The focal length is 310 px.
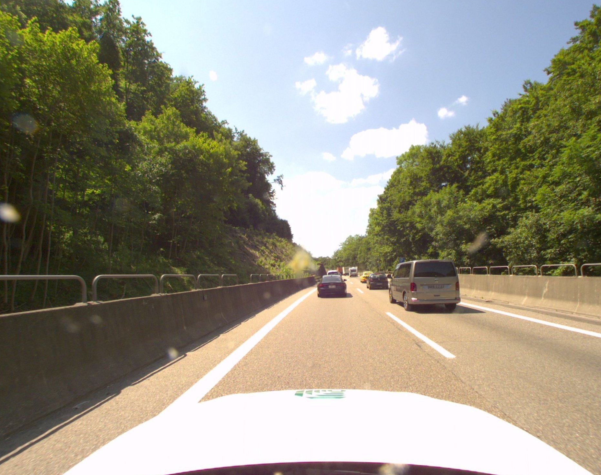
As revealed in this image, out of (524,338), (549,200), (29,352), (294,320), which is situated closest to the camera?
(29,352)

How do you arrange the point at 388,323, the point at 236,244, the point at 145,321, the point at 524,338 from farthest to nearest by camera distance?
the point at 236,244 → the point at 388,323 → the point at 524,338 → the point at 145,321

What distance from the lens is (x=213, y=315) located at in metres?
8.81

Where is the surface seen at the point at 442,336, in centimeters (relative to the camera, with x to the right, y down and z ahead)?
(328, 225, 692)

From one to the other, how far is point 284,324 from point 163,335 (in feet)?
12.6

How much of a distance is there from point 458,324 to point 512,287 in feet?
21.9

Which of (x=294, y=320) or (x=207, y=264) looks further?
(x=207, y=264)

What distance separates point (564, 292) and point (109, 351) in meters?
12.9

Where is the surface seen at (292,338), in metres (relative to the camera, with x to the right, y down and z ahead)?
(-0.20, 2.35, 7.21)

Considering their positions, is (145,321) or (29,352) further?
(145,321)

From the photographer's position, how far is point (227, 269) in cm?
4344

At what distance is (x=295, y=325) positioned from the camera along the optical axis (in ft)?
29.8

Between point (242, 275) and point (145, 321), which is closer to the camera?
point (145, 321)

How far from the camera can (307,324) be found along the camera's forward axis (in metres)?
9.33

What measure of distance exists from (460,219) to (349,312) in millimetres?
26127

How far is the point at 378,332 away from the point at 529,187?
17.1 m

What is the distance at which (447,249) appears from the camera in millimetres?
30735

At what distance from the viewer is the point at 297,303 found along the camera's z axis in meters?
16.5

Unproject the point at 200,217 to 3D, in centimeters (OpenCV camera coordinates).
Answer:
(-1438, -273, 4672)

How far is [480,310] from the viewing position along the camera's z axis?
1101cm

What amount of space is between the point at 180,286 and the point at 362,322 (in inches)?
1125

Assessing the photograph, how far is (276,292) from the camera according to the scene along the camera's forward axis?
19025mm

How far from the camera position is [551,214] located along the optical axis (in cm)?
1602
